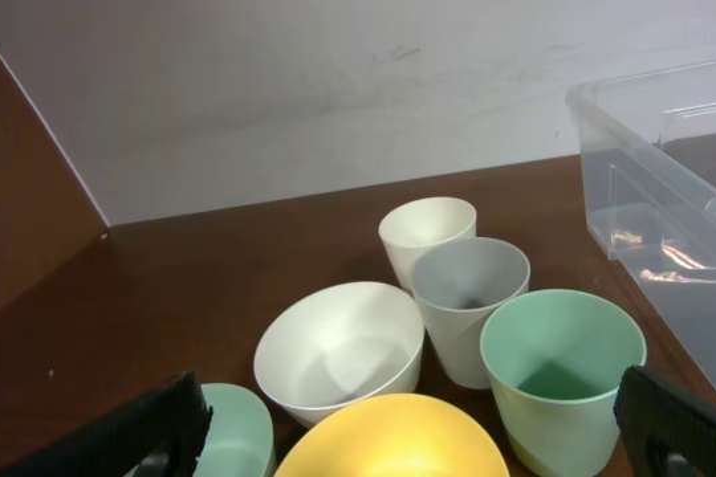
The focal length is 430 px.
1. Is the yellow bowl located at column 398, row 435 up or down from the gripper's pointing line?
Down.
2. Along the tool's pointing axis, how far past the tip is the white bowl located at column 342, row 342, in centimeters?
Approximately 21.2 centimeters.
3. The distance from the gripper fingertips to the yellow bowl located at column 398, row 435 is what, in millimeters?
Approximately 169 millimeters.
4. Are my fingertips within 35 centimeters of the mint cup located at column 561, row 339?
Yep.
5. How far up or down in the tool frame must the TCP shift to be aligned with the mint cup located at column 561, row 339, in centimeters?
Down 9.3 centimeters.
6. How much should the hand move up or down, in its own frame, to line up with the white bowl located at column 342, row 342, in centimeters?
Down 16.2 centimeters.
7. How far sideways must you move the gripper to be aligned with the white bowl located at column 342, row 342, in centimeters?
Left 6.1 centimeters.
